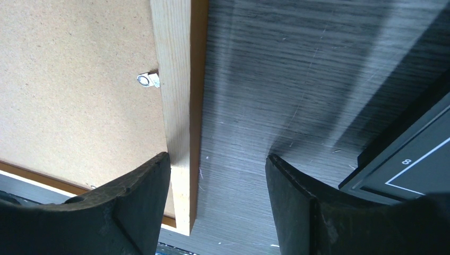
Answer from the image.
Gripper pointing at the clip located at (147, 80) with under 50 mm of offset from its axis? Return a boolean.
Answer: false
